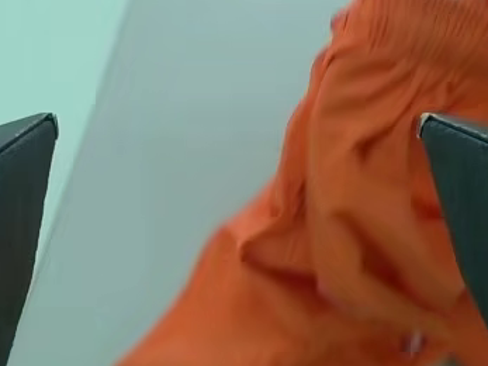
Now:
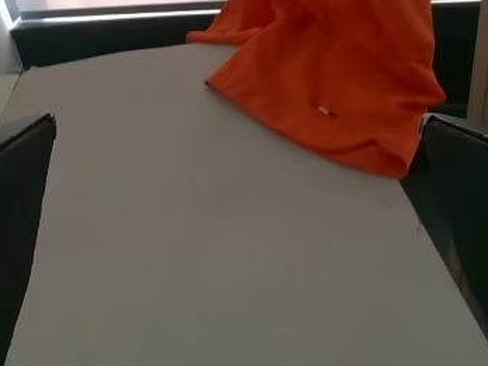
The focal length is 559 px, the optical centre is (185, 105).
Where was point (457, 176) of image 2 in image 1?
on the gripper
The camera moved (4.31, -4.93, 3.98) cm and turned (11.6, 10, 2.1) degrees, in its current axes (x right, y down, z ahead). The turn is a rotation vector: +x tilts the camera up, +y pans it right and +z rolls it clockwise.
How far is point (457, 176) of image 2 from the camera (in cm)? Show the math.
Match in image 1: it moves with the camera, so can't triangulate
Depth by eye ≈ 9.4 cm
